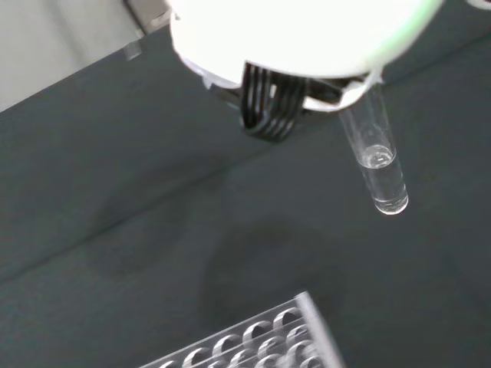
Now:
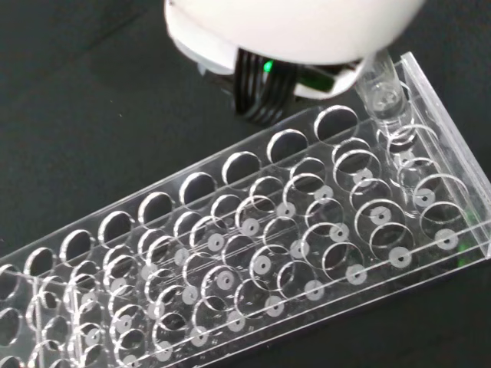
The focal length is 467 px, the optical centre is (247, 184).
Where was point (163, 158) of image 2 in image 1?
[140, 341]
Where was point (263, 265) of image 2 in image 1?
out of view
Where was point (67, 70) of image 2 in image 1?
[69, 260]
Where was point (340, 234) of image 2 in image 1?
out of view
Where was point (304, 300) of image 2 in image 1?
out of view
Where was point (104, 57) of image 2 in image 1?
[101, 252]
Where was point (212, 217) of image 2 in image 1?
out of view
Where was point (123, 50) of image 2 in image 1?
[115, 249]
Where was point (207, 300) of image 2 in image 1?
out of view
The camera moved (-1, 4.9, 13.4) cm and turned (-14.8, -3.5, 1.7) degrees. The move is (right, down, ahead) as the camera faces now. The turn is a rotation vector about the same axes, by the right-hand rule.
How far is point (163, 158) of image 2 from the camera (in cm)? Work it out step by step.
In image 1: (140, 341)
Lens distortion: small
Corrected for the turn = (140, 341) rotated by (14.8, 3.5, -1.7) degrees = (177, 216)
Shift in y = 216 − 158 = 58 px
Pixels from centre = 216 − 184 = 32 px
Depth = (focal length × move down − pixels from centre × move ahead) / shift = (467 × 4.9 − 32 × 13.4) / 58 = (2288.3 − 428.8) / 58 = 1859.5 / 58 = 32.1 cm
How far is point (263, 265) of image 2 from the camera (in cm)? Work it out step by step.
In image 1: out of view, so can't triangulate
Depth by eye ≈ 26.7 cm
